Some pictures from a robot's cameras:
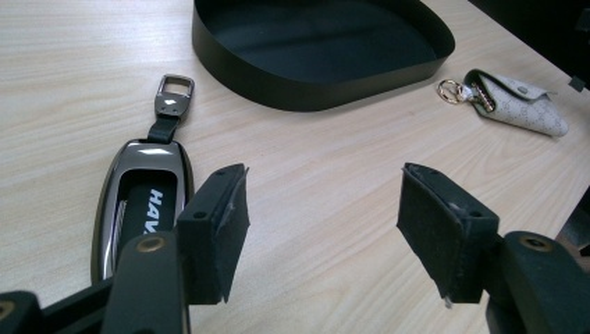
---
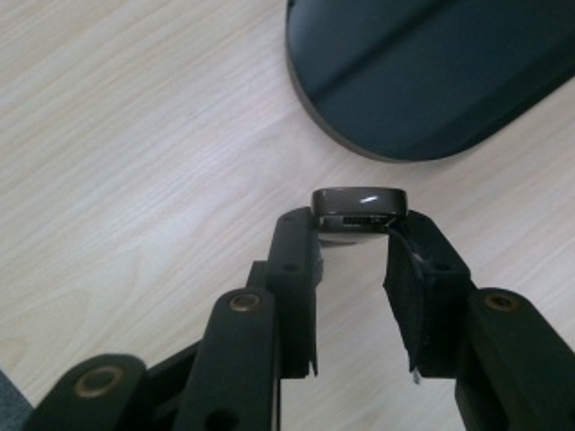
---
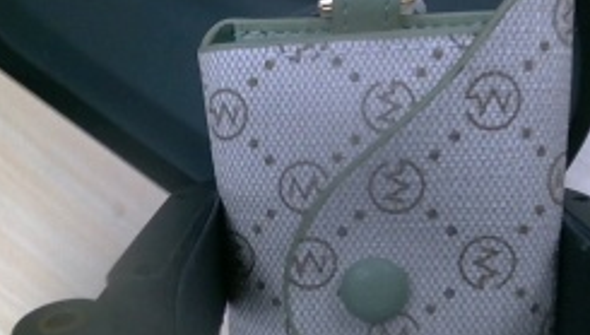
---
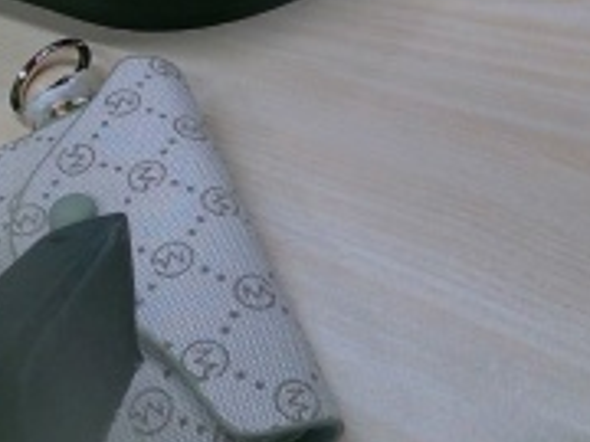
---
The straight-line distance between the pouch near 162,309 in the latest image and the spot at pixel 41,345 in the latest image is 6.8 cm.
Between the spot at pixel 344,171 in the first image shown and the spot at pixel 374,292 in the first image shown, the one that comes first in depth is the spot at pixel 374,292 in the first image shown.
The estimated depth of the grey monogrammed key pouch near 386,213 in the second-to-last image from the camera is 7.7 cm.
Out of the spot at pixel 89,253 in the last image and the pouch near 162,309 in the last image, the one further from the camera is the pouch near 162,309 in the last image.
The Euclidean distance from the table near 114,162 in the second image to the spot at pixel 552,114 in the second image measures 28.7 cm.
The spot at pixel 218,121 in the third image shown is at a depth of 8.3 cm.
